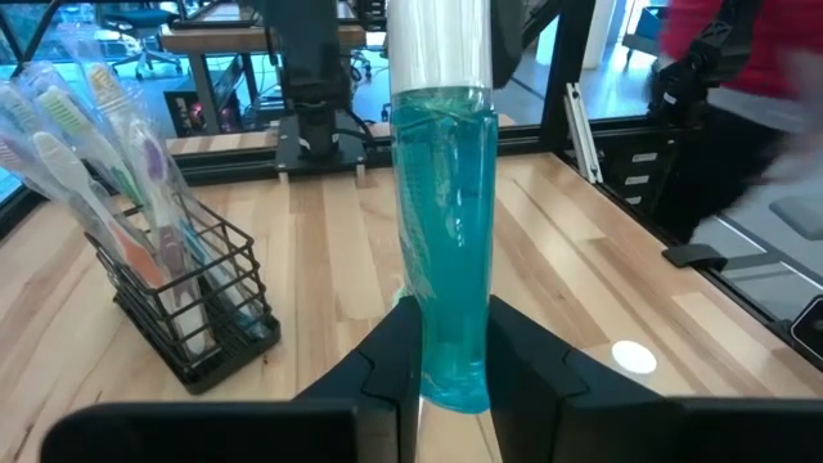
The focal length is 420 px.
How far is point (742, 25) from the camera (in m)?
0.577
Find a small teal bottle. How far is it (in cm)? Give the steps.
Pixel: (444, 117)
Endpoints: (398, 207), (492, 204)
Size in the image = sqrt((492 - 398)^2 + (207 - 204)^2) = 94 px
True size: about 2.0 cm
Depth = focal length * true size / size in the image = 420 * 2.0 / 94 = 8.9 cm
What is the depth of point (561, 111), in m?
0.626
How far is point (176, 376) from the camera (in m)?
0.300
